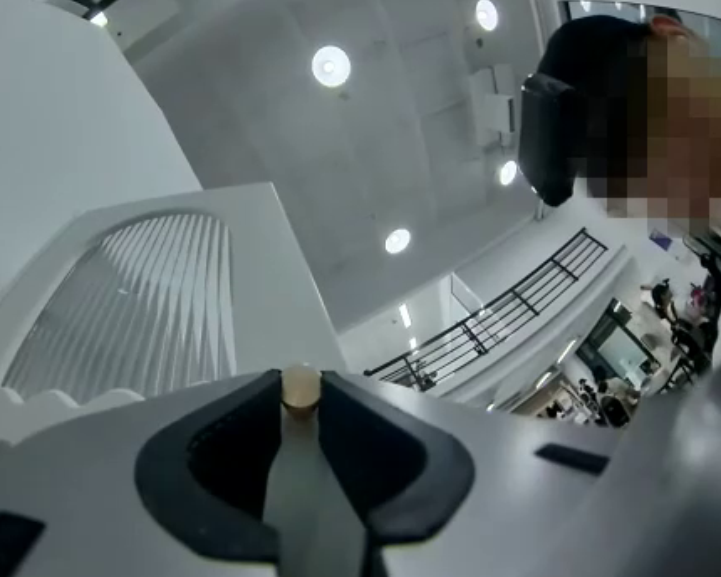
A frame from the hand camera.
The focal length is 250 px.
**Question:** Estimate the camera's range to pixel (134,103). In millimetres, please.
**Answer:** about 874 millimetres

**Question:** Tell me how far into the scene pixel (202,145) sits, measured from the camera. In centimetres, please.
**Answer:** about 326.7 centimetres

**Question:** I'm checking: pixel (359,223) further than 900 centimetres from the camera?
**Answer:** no

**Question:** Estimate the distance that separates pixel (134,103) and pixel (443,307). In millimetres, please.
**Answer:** about 8168 millimetres

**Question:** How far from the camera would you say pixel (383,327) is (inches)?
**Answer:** about 295.3 inches

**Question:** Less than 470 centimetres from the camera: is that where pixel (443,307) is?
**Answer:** no

